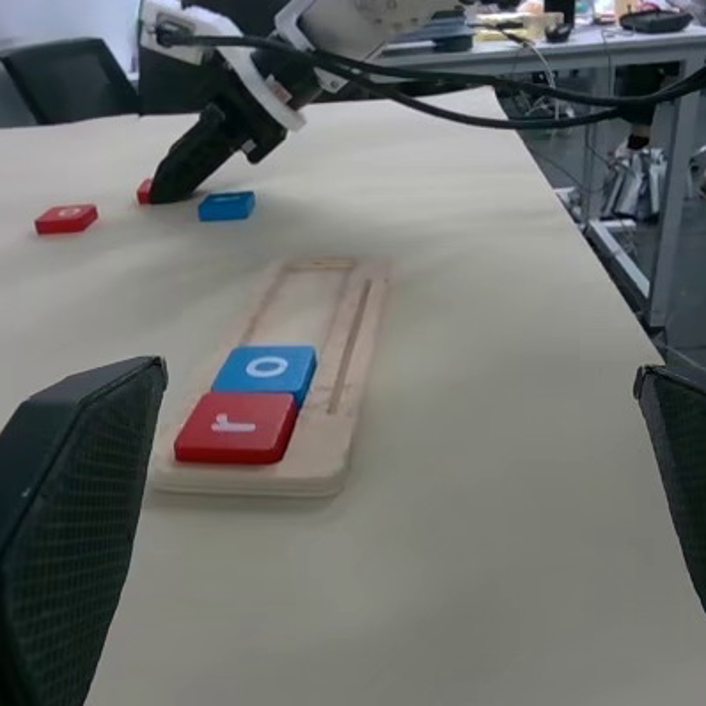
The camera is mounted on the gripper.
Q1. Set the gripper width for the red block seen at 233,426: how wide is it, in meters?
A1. 0.031

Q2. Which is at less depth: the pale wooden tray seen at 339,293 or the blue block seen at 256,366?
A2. blue block

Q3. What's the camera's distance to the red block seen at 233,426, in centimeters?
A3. 19.7

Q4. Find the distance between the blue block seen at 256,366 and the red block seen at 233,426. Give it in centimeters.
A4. 3.1

